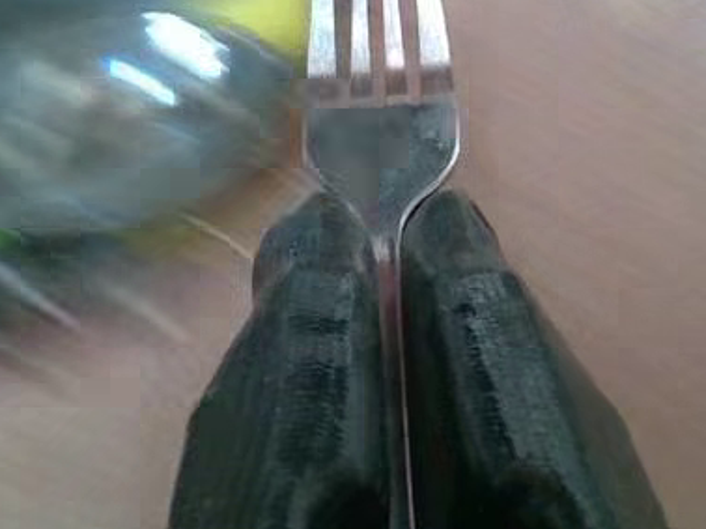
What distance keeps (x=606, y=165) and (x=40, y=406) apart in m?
0.11

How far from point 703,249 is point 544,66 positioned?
49mm

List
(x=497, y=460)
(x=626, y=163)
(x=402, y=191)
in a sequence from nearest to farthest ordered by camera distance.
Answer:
(x=497, y=460) → (x=402, y=191) → (x=626, y=163)

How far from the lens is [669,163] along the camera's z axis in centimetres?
12.7

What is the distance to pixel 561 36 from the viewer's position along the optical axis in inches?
5.91

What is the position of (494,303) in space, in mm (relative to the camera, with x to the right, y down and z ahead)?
(13, 3, 70)

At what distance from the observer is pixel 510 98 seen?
0.14m

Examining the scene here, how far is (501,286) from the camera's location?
0.07m

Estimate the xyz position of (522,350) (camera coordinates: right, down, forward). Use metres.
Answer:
(0.014, 0.007, 0.066)

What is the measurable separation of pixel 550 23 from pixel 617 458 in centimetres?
11.4

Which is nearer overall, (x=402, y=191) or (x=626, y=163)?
(x=402, y=191)

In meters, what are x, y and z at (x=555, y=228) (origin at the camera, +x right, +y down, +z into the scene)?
(0.033, -0.006, 0.124)

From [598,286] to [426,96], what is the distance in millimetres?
40

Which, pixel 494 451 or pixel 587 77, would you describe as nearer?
pixel 494 451

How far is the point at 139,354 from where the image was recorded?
0.429 ft

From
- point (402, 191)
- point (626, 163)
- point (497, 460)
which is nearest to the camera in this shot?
point (497, 460)

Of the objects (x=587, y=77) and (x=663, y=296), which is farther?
(x=587, y=77)

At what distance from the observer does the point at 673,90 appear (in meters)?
0.14

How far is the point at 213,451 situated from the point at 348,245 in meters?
0.03

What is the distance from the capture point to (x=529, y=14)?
15.6 centimetres

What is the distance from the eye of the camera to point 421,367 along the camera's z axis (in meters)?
0.07

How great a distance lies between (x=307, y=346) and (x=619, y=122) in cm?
9.2

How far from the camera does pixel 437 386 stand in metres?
0.07
